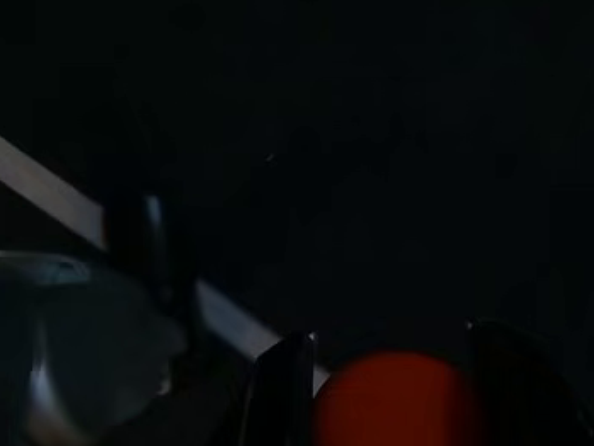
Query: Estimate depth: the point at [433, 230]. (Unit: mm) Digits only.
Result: 644
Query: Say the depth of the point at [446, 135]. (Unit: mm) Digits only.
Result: 633
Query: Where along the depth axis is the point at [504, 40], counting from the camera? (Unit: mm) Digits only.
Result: 629
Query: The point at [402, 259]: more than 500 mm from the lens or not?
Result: yes
